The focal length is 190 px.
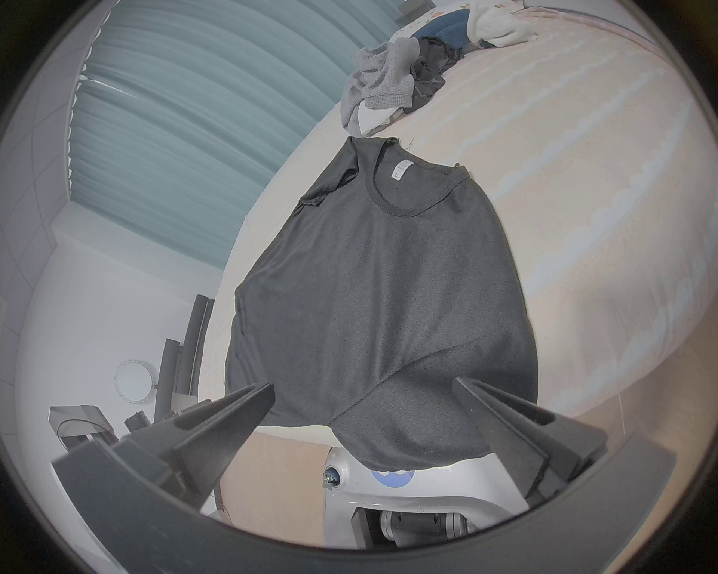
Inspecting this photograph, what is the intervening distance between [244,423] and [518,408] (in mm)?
108

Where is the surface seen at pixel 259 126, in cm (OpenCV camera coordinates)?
(-75.6, -122.8, 110.8)

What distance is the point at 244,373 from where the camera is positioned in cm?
34.8

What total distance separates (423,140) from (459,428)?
31.6 cm

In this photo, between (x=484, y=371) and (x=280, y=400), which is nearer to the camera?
(x=484, y=371)

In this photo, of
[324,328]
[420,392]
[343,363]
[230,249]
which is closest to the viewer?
[420,392]

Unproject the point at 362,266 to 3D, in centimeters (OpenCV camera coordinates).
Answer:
(0.5, -2.3, 21.1)

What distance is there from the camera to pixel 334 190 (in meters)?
0.323

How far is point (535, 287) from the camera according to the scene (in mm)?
95

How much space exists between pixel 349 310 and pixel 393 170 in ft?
0.637

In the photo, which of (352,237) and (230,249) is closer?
(352,237)

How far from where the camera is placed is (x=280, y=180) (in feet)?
2.938

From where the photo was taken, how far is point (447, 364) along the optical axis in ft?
0.395

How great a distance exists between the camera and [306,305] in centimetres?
26.3

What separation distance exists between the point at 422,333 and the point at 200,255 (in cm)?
290.4

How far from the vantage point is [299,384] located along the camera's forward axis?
22.1 cm

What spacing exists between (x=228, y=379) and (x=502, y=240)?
609mm

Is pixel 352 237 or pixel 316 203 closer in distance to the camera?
pixel 352 237

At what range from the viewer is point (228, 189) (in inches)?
58.60

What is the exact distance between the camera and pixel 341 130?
0.494m

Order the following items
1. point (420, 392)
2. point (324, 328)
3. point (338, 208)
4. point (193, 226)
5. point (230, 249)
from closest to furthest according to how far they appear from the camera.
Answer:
point (420, 392), point (324, 328), point (338, 208), point (193, 226), point (230, 249)

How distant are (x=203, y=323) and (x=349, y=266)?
8.391 feet

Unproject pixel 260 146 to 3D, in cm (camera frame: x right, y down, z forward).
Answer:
(-79.2, -113.6, 124.0)
